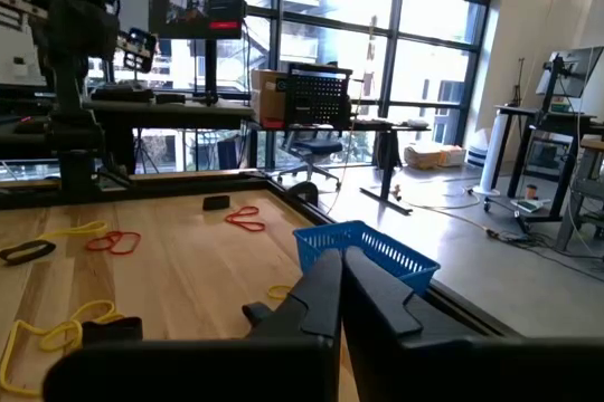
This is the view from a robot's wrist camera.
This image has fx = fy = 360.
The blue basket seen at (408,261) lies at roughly 43.9 centimeters from the camera.
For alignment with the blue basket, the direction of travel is right.
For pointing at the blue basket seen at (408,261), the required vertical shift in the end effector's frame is down.
